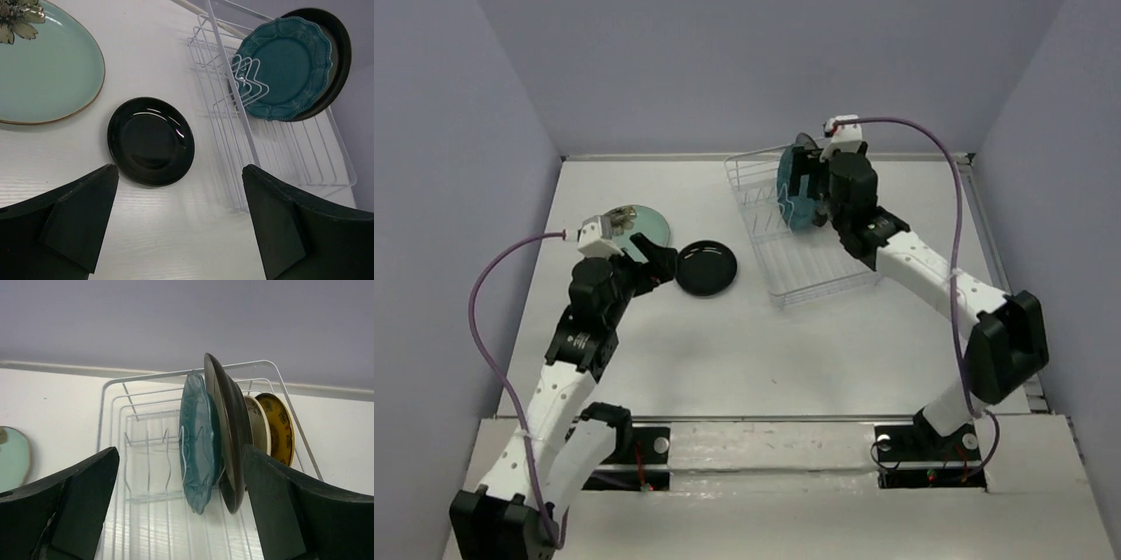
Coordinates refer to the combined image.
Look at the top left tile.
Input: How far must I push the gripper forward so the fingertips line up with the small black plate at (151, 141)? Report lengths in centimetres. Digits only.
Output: 15.6
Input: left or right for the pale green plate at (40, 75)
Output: left
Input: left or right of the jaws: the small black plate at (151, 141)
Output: left
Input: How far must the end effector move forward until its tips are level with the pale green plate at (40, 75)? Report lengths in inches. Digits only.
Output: 7.3
